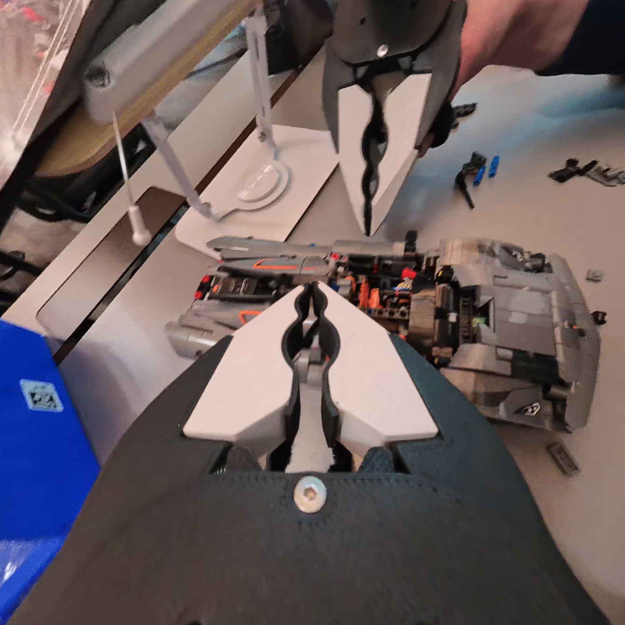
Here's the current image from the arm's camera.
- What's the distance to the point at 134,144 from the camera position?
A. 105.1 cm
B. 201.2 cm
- A
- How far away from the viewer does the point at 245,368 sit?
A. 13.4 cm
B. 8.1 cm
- B
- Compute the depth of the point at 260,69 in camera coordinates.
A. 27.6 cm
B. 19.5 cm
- A
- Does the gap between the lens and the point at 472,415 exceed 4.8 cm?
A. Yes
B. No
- A
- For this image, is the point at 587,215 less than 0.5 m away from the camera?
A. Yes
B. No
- A
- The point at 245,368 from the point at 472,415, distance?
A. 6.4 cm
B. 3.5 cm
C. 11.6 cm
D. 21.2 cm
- A
